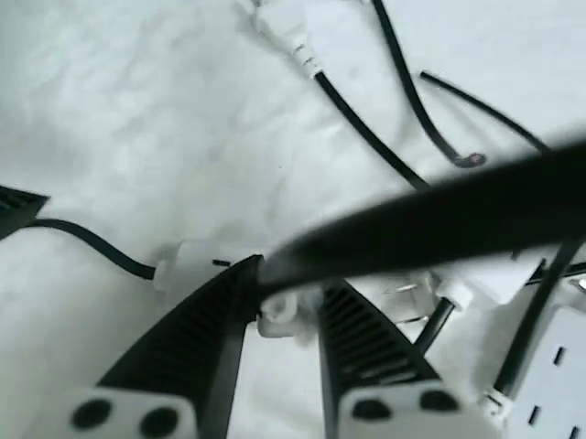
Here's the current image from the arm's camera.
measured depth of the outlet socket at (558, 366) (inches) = 5.5
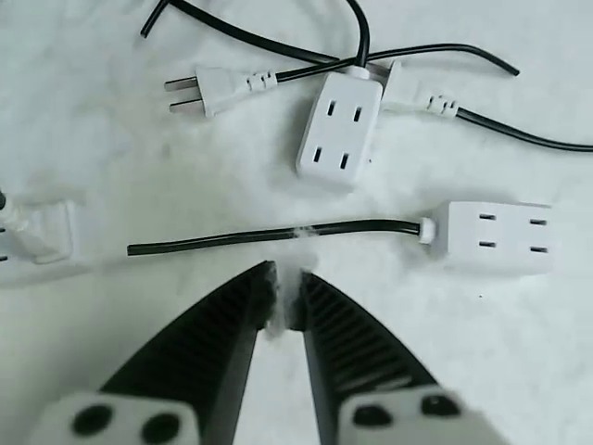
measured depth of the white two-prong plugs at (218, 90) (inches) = 7.9
